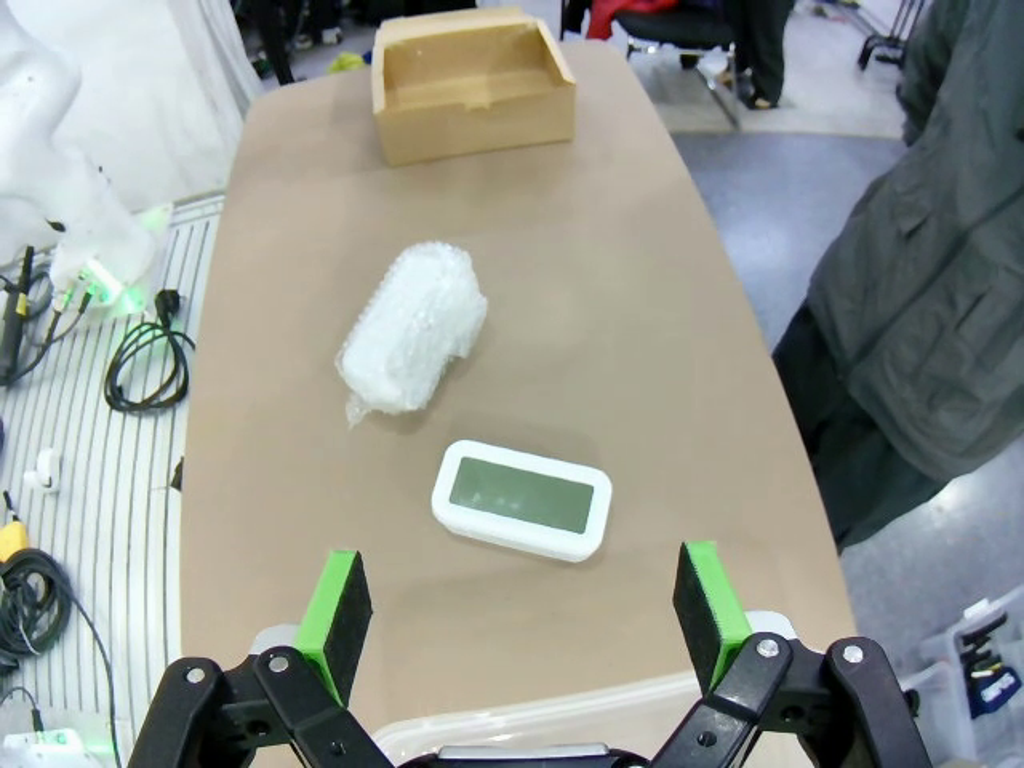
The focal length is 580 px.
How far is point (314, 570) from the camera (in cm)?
46.8
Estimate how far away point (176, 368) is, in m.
0.713
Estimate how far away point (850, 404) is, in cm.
65.7
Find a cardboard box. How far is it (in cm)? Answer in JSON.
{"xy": [471, 79], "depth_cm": 76.9}
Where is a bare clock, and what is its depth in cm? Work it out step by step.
Pixel: (524, 500)
Endpoints: (437, 481), (605, 519)
Span in the image = √((605 − 437)² + (519 − 481)²) = 172 px
True span ≈ 13.5 cm
Depth = focal length × true span ÷ span in the image = 580 × 13.5 ÷ 172 = 45.5 cm
